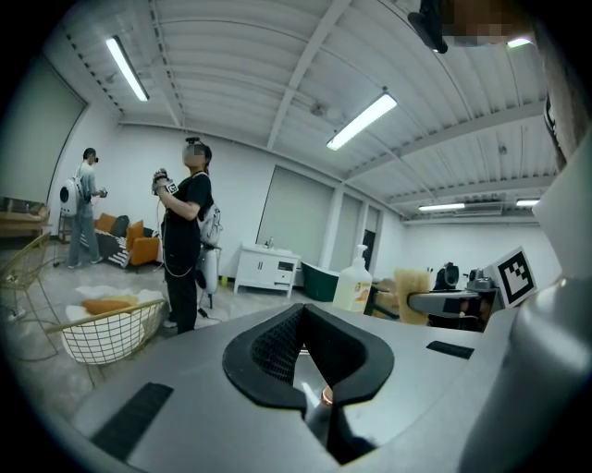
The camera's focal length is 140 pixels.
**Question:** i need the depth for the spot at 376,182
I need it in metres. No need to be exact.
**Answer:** The distance from the camera to the spot at 376,182 is 3.2 m.

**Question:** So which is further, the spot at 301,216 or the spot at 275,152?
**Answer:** Of the spot at 301,216 and the spot at 275,152, the more remote from the camera is the spot at 301,216.

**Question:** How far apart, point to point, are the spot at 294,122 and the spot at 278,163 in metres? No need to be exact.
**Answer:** distance from the spot at 294,122 to the spot at 278,163 is roughly 1.1 m

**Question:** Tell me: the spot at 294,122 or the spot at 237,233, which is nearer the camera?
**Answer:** The nearer to the camera, of the spot at 294,122 and the spot at 237,233, is the spot at 294,122.

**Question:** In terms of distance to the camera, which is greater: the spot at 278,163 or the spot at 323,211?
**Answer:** Between the spot at 278,163 and the spot at 323,211, the one lying at greater depth is the spot at 323,211.

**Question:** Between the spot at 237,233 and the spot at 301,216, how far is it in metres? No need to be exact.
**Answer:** Taking depth into account, the spot at 301,216 and the spot at 237,233 are 1.4 m apart.

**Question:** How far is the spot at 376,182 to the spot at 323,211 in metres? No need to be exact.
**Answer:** A string stretched from the spot at 376,182 to the spot at 323,211 would measure 1.6 m.

